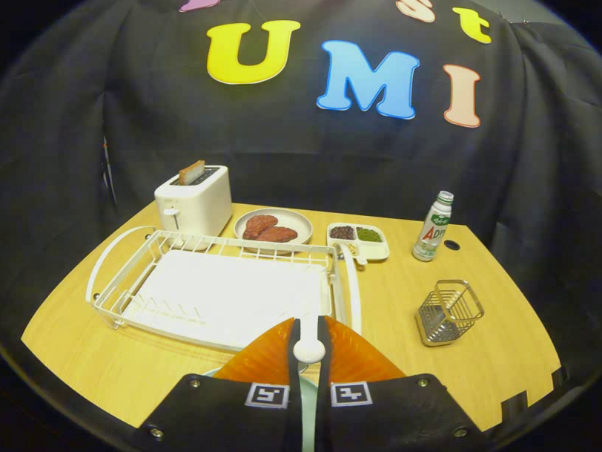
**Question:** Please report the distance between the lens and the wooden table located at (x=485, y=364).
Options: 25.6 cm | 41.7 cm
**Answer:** 25.6 cm

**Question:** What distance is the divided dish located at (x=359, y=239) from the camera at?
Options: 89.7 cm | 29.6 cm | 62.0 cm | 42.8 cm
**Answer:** 62.0 cm

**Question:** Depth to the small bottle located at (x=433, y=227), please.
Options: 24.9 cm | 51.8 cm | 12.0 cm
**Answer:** 51.8 cm

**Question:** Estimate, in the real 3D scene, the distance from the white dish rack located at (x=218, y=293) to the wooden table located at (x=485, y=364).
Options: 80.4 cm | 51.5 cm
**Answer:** 51.5 cm

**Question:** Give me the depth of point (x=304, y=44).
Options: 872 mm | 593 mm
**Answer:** 593 mm

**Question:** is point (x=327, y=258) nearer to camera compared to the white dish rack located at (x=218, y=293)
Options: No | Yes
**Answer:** No

